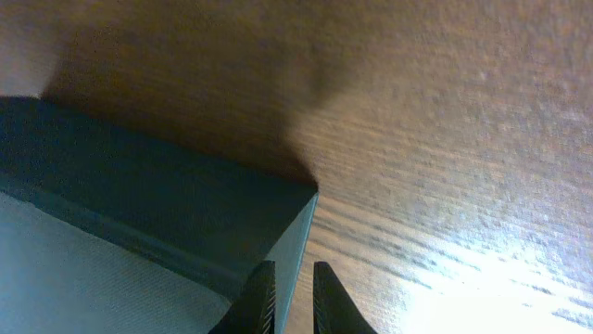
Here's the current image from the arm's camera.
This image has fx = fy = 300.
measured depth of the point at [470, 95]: 4.8 inches.
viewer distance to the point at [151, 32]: 6.4 inches.
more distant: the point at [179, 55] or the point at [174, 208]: The point at [179, 55].
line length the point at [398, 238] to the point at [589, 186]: 3.0 inches.
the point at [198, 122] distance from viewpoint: 6.6 inches.
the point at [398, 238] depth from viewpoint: 5.8 inches.
